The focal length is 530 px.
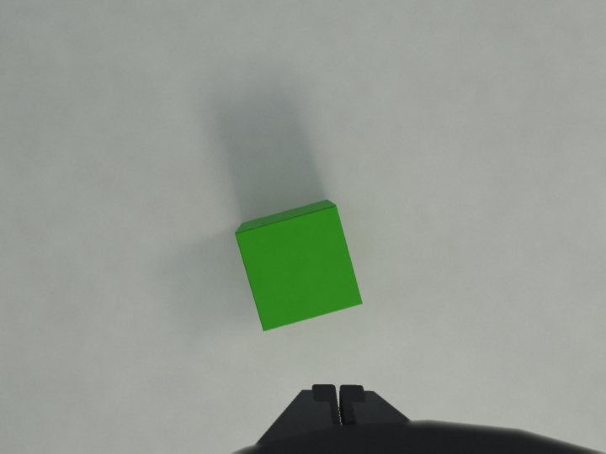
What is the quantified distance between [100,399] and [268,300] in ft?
0.38

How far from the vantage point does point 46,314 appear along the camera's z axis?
27.0 cm

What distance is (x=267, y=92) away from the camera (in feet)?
0.86

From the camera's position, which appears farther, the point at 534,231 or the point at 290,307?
the point at 534,231

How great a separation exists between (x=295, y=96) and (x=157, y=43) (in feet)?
0.23

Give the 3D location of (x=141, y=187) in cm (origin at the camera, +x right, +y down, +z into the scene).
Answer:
(-8.0, -1.9, 26.5)

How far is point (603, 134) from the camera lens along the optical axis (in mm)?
272

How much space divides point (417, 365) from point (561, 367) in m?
0.08

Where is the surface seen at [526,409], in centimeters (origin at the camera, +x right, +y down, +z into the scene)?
(12.0, 9.8, 28.6)

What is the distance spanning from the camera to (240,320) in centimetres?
27.4

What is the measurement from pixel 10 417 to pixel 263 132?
7.69 inches

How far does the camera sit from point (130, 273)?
0.27 meters

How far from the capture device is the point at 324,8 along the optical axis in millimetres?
260

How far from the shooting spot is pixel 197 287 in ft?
0.89

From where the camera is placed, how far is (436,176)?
0.888ft

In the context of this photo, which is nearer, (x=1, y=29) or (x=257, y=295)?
(x=257, y=295)

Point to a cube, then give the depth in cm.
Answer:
(298, 264), 22.7 cm
